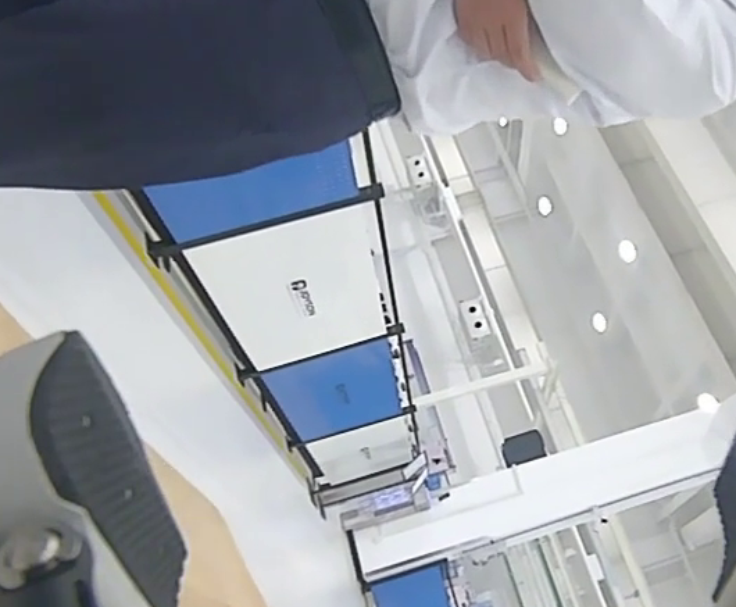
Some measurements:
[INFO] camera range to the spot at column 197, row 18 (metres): 0.74
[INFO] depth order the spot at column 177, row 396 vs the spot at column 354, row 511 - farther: spot at column 354, row 511
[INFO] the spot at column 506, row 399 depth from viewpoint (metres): 6.12
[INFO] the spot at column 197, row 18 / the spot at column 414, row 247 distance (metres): 5.67
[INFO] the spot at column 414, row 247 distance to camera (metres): 6.37
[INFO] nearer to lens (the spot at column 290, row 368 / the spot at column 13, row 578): spot at column 13, row 578
